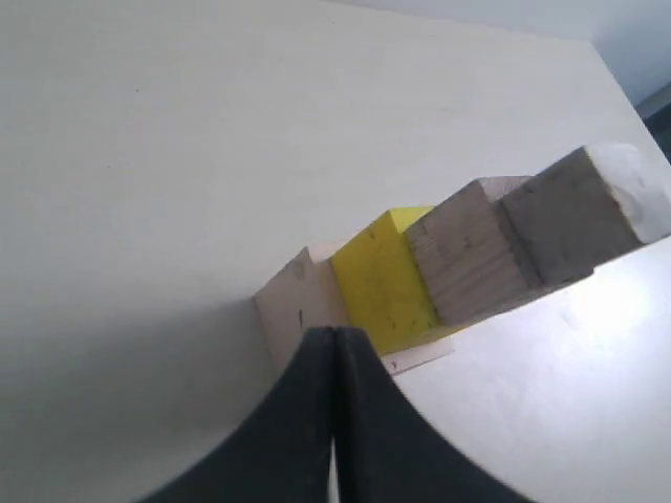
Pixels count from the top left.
- Looking at this photo, what's the depth of point (28, 210)?
- Approximately 30.2 centimeters
- What distance is point (425, 179) from the camera at?
- Approximately 49.7 centimeters
- Kindly provide the distance between point (425, 179) and point (244, 340).
- Approximately 24.9 centimeters
